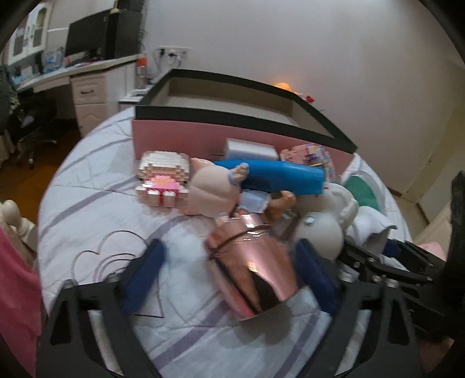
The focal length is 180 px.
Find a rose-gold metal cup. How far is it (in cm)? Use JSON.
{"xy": [252, 267], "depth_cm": 8.3}
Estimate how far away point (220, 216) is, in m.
0.12
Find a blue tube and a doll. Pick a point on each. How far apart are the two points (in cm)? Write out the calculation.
Blue tube: at (279, 177), depth ≈ 12.6 cm
Doll: at (215, 189), depth ≈ 12.2 cm
Offset in the image plane ≈ 4.6 cm
Depth offset = 12.6 - 12.2 = 0.4 cm
Straight-line distance = √(offset in the image plane² + depth offset²) = √(4.6² + 0.4²) = 4.6 cm
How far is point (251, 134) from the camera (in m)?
0.17
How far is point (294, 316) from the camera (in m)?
0.09
